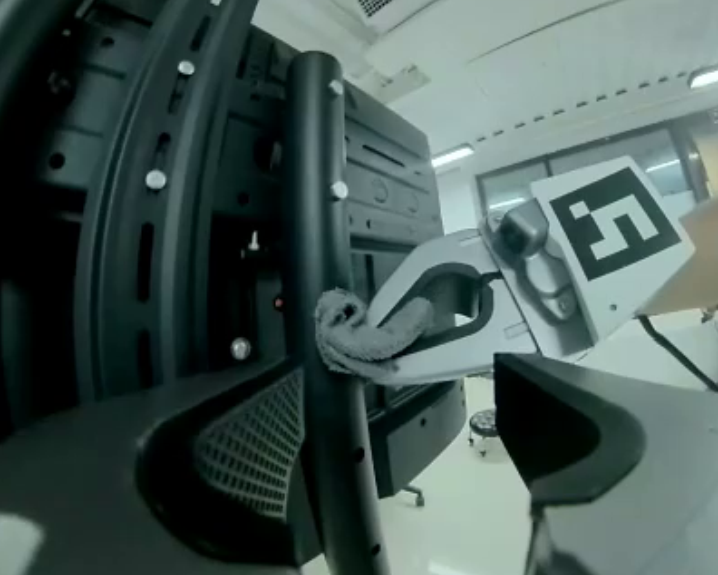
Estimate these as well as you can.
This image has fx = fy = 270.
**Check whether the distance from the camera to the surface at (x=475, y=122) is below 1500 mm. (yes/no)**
no

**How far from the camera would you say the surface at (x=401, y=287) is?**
Maybe 170 mm.

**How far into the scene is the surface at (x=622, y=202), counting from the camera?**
It's roughly 98 mm from the lens.

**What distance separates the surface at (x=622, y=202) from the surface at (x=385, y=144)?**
Best guess: 441 mm.

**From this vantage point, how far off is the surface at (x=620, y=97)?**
Its depth is about 1639 mm.

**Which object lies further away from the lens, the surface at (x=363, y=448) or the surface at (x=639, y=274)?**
Farther: the surface at (x=363, y=448)

